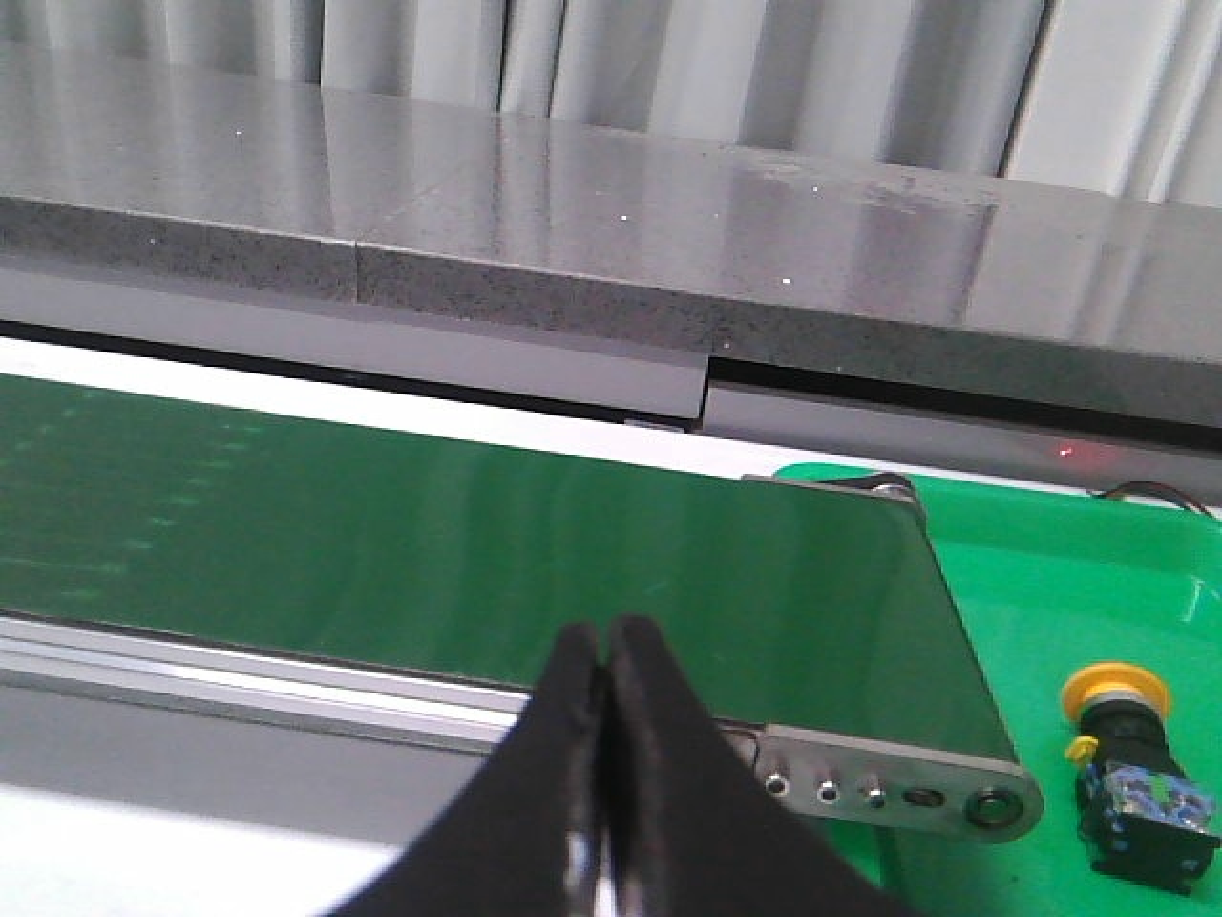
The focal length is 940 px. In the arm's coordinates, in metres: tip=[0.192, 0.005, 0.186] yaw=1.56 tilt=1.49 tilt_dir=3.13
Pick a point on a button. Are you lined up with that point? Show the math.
Button: at (1127, 755)
Where the gripper would land if lowered vertically: below the picture
Offset right in the picture ≈ 0.186 m
Offset up in the picture ≈ 0.163 m
Picture right, in the arm's axes = (cos(yaw), sin(yaw)) = (cos(1.56), sin(1.56)) = (0.011, 1.000)
Picture up, in the arm's axes = (-sin(yaw), cos(yaw)) = (-1.000, 0.011)
Move = offset right * picture right + offset up * picture up = 0.186 * (0.011, 1.000) + 0.163 * (-1.000, 0.011) = (-0.161, 0.188) m
Goal = tip + move = (0.192, 0.005) + (-0.161, 0.188) = (0.031, 0.193) m
Distance to move = sqrt((-0.161)^2 + 0.188^2) = 0.248 m
Lined up (within 0.02 m)? 0.248 >= 0.02, so no
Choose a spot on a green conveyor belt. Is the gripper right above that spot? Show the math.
Green conveyor belt: at (442, 545)
Where the gripper would land if lowered vertically: below the picture
Offset right in the picture ≈ -0.058 m
Offset up in the picture ≈ 0.197 m
Picture right, in the arm's axes = (cos(yaw), sin(yaw)) = (cos(1.56), sin(1.56)) = (0.011, 1.000)
Picture up, in the arm's axes = (-sin(yaw), cos(yaw)) = (-1.000, 0.011)
Move = offset right * picture right + offset up * picture up = -0.058 * (0.011, 1.000) + 0.197 * (-1.000, 0.011) = (-0.198, -0.056) m
Goal = tip + move = (0.192, 0.005) + (-0.198, -0.056) = (-0.006, -0.051) m
Distance to move = sqrt((-0.198)^2 + (-0.056)^2) = 0.206 m
Lined up (within 0.02 m)? 0.206 >= 0.02, so no
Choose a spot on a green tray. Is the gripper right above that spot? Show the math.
Green tray: at (1032, 575)
Where the gripper would land if lowered vertically: below the picture
Offset right in the picture ≈ 0.225 m
Offset up in the picture ≈ 0.325 m
Picture right, in the arm's axes = (cos(yaw), sin(yaw)) = (cos(1.56), sin(1.56)) = (0.011, 1.000)
Picture up, in the arm's axes = (-sin(yaw), cos(yaw)) = (-1.000, 0.011)
Move = offset right * picture right + offset up * picture up = 0.225 * (0.011, 1.000) + 0.325 * (-1.000, 0.011) = (-0.323, 0.229) m
Goal = tip + move = (0.192, 0.005) + (-0.323, 0.229) = (-0.131, 0.234) m
Distance to move = sqrt((-0.323)^2 + 0.229^2) = 0.396 m
Lined up (within 0.02 m)? 0.396 >= 0.02, so no
